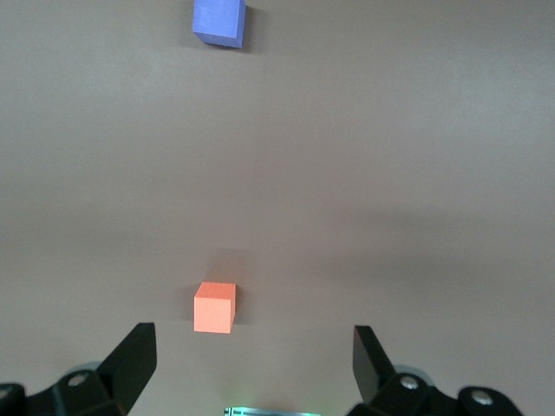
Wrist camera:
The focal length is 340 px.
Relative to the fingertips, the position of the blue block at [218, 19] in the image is higher.
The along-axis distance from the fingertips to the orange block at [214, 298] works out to 0.378 m.
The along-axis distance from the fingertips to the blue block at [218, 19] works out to 0.310 m.
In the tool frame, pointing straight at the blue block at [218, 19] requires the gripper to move up.
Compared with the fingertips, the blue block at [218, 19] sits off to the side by 0.066 m to the left.
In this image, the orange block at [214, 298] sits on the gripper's left.
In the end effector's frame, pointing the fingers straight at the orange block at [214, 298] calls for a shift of 0.093 m to the left and 0.132 m down.
